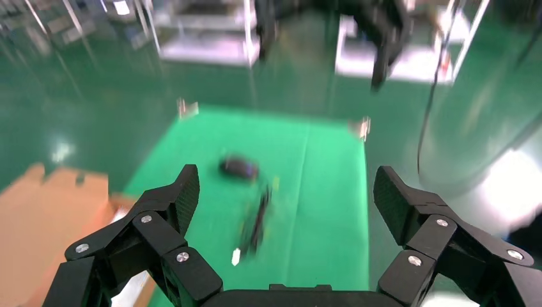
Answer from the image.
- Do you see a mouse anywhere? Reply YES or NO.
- YES.
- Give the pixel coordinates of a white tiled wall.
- This image doesn't seem to have a white tiled wall in it.
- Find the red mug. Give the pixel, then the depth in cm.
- No red mug in view, so I can't say.
